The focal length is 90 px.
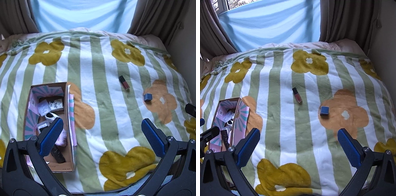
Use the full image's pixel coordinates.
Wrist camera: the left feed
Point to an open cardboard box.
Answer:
[70,120]

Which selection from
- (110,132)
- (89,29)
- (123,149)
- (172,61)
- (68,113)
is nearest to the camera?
(68,113)

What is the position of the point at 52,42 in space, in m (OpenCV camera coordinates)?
(-0.346, -0.405, 0.537)

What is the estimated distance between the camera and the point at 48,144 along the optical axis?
73 mm

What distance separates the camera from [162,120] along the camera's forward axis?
41.4 cm

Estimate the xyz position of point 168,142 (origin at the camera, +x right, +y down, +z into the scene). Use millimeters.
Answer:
(61, 41, 57)

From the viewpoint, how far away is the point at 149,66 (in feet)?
1.770

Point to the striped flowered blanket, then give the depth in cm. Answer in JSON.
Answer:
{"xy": [102, 98], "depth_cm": 45.3}

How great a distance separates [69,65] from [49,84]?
194mm

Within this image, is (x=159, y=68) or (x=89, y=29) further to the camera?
(x=89, y=29)

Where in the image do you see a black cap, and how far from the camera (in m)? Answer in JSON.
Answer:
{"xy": [122, 79], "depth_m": 0.486}

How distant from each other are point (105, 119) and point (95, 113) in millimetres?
51

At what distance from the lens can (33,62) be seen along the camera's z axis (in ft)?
1.460

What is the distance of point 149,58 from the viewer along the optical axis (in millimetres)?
569

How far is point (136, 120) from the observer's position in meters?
0.419

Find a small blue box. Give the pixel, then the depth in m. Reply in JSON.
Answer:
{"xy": [147, 97], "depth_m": 0.455}

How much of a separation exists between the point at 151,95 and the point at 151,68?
0.214m

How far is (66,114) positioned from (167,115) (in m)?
0.536

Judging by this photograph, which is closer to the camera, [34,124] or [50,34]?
[34,124]

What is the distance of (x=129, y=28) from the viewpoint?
2.372 feet

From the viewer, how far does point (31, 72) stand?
417mm
